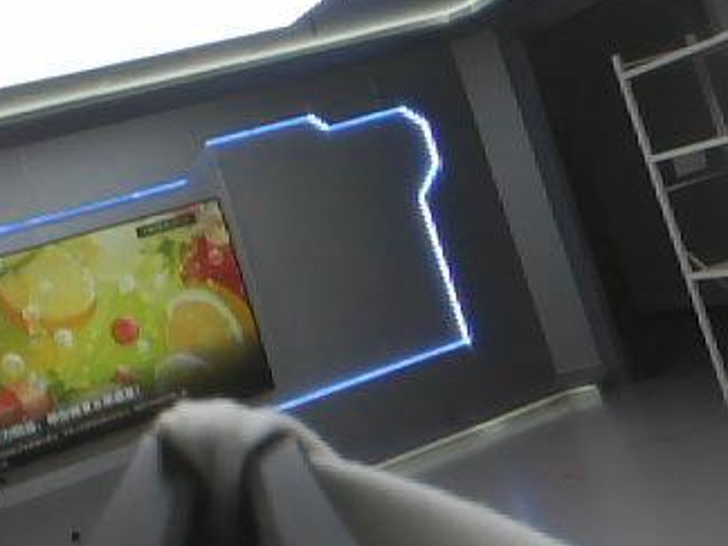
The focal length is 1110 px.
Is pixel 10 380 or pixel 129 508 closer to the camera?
pixel 129 508

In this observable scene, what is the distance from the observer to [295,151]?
5.017 meters

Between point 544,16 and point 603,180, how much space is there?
84.9cm

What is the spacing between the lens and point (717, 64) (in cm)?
491.6

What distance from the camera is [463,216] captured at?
5.350 m

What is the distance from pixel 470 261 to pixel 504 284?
195 mm

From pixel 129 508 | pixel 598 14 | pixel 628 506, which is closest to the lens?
pixel 129 508

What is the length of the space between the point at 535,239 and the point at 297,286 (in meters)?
1.238

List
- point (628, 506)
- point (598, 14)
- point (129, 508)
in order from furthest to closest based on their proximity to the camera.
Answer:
point (598, 14), point (628, 506), point (129, 508)

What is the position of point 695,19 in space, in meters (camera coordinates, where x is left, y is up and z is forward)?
(-1.414, 1.105, 5.019)

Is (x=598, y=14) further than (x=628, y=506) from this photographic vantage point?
Yes

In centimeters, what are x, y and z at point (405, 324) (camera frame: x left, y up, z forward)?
(-18.2, -23.1, 507.3)

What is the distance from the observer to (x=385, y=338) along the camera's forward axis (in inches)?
197.29

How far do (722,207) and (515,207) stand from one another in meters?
0.905

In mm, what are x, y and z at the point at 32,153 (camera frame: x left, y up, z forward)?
(1370, 494, 4470)

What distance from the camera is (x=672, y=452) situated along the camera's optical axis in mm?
4451

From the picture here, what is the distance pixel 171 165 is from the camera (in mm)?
4724

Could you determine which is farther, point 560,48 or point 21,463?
point 560,48

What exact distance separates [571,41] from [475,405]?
1843mm

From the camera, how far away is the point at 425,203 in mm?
5252

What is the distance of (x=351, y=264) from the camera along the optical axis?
5020 millimetres

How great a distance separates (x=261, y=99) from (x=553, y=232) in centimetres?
149.4

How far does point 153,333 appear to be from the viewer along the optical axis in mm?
4467
